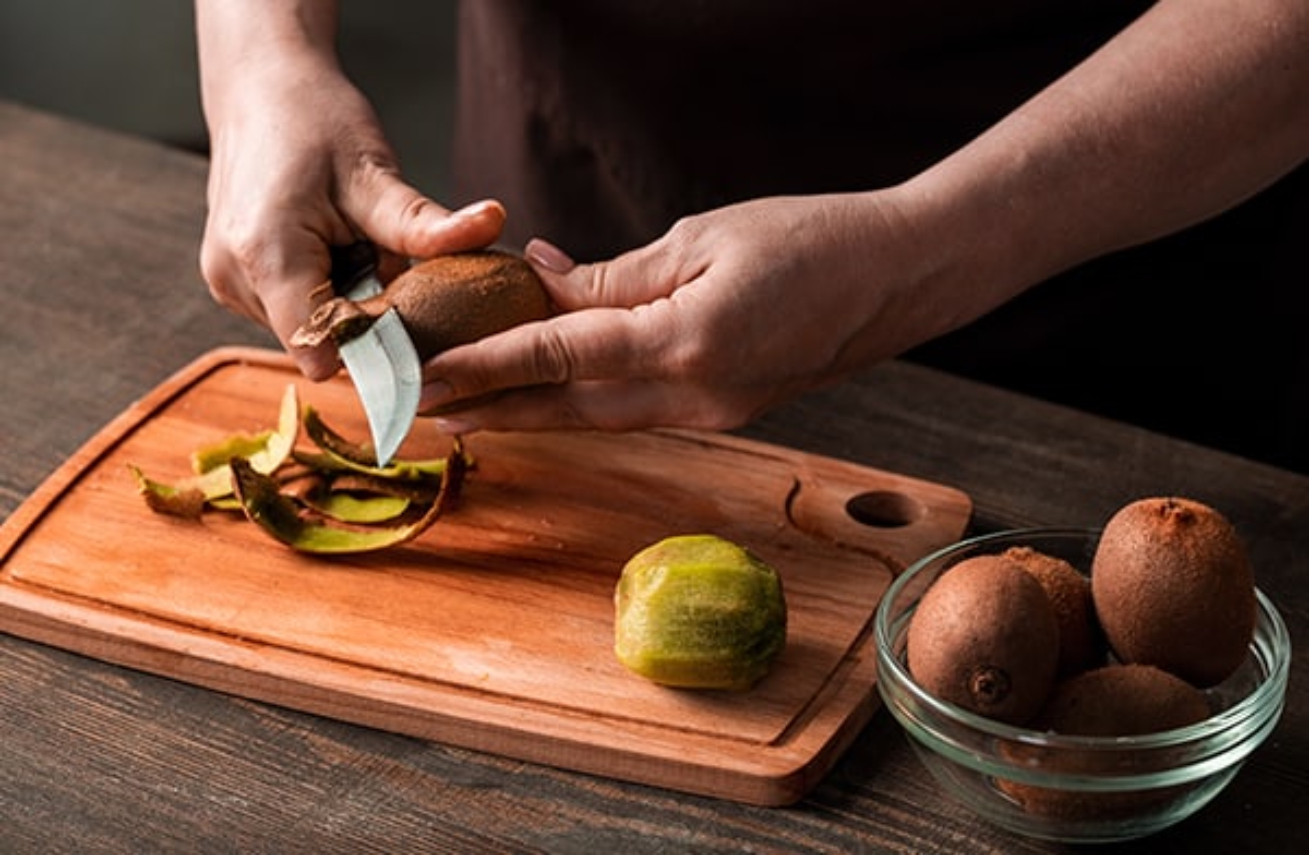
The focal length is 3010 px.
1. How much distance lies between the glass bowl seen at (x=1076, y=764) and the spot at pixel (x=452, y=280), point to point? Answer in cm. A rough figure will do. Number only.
32
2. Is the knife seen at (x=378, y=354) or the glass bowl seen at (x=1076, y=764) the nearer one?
glass bowl
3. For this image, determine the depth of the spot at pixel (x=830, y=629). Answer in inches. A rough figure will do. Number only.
44
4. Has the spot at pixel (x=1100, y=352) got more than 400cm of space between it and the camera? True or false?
false
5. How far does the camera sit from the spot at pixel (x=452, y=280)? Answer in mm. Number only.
1138
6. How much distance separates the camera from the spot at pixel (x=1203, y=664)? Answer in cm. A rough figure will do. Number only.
100
